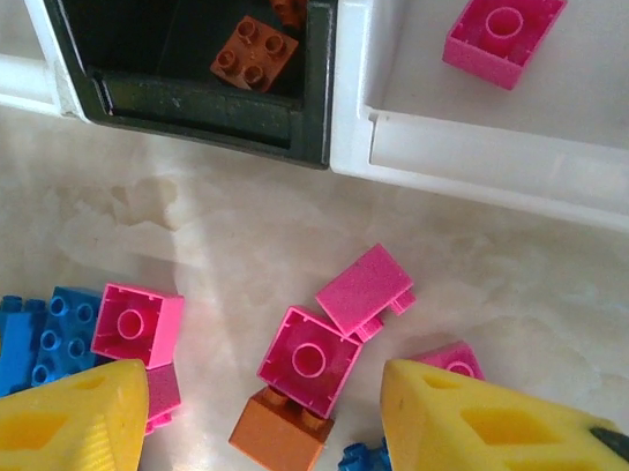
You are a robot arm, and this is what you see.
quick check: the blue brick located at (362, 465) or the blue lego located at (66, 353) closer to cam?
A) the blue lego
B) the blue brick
B
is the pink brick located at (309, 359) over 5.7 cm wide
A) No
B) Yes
A
